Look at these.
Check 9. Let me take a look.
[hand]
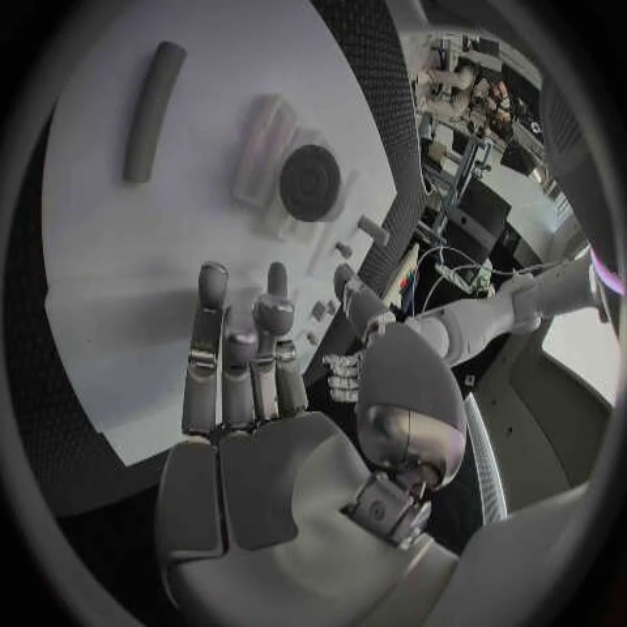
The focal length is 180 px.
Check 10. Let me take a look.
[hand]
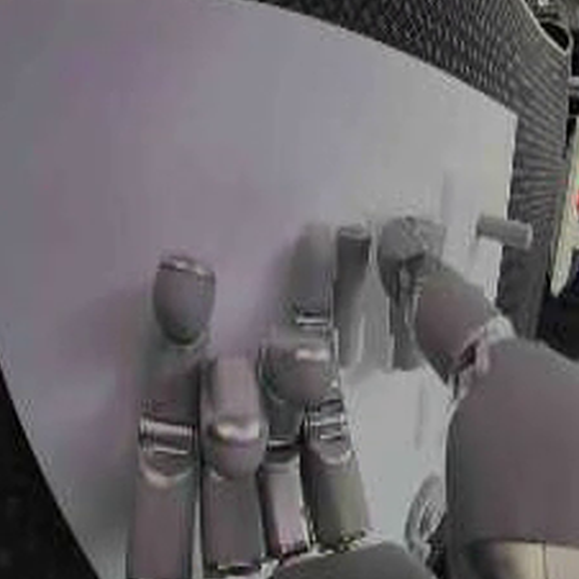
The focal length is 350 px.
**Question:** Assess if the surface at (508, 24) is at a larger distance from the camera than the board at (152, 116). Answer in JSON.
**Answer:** {"estimate": true}

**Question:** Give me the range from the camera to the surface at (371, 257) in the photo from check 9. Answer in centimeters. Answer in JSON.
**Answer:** {"estimate_cm": 33.9}

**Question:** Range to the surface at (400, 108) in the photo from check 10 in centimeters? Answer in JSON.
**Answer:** {"estimate_cm": 16.0}

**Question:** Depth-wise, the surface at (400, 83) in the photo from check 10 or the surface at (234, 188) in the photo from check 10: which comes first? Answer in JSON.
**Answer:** {"estimate": "surface at (234, 188) in the photo from check 10"}

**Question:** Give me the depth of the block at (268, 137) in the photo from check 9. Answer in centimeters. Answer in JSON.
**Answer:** {"estimate_cm": 8.1}

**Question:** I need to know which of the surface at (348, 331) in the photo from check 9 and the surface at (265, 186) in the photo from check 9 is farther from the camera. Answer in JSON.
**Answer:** {"estimate": "surface at (348, 331) in the photo from check 9"}

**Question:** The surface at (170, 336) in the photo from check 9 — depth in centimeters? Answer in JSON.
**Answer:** {"estimate_cm": 10.9}

